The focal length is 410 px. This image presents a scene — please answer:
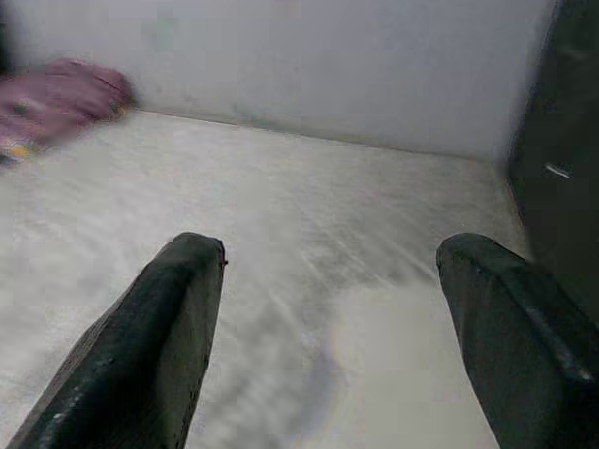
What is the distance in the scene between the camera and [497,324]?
0.07 m

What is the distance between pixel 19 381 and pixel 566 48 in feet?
3.67

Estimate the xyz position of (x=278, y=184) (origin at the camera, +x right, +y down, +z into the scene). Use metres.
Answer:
(-0.051, -0.097, 0.986)

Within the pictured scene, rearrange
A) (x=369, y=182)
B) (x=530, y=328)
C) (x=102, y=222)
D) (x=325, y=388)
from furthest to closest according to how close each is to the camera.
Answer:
(x=369, y=182) > (x=102, y=222) > (x=325, y=388) > (x=530, y=328)

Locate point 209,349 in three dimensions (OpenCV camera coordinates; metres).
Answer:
(-0.021, 0.029, 0.095)

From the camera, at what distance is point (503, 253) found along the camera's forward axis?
0.08 metres

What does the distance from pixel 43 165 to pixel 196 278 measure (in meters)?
1.19

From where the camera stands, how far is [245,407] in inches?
19.66

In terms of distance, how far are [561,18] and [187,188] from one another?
92.7 centimetres

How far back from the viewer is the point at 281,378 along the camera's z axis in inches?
21.05

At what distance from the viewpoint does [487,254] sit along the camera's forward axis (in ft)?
0.28

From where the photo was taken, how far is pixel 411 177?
1028 millimetres

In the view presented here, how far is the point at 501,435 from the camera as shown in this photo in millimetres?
74

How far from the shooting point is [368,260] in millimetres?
746

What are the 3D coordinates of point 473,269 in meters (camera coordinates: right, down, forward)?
(0.036, 0.009, 0.085)

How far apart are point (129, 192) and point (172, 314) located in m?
0.95

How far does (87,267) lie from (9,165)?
0.56 metres

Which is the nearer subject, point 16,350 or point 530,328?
point 530,328

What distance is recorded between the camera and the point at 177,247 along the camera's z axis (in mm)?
87

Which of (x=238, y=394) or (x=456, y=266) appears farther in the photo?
(x=238, y=394)

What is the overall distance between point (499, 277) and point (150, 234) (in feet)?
2.62

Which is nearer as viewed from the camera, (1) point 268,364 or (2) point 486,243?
(2) point 486,243

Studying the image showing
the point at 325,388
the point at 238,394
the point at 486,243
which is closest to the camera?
the point at 486,243
